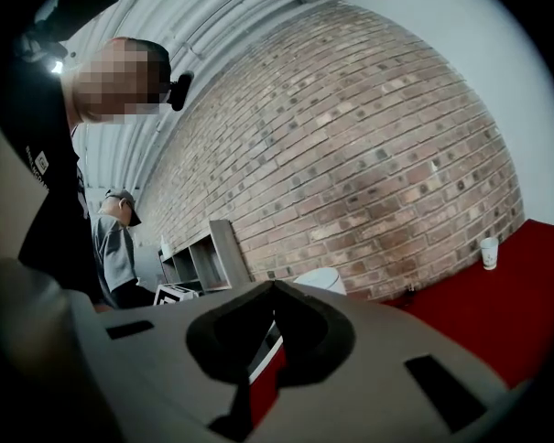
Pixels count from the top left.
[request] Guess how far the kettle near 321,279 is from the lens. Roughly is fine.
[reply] 0.33 m
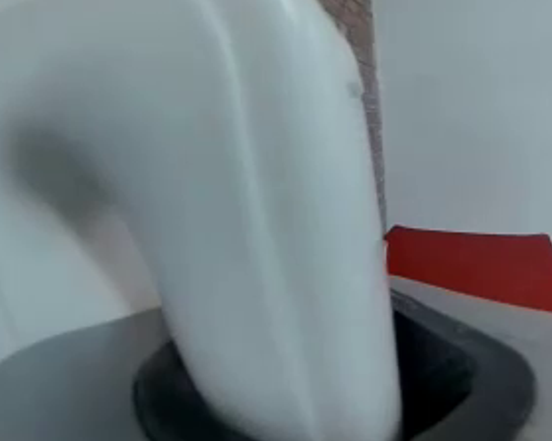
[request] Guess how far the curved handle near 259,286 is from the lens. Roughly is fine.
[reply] 0.07 m
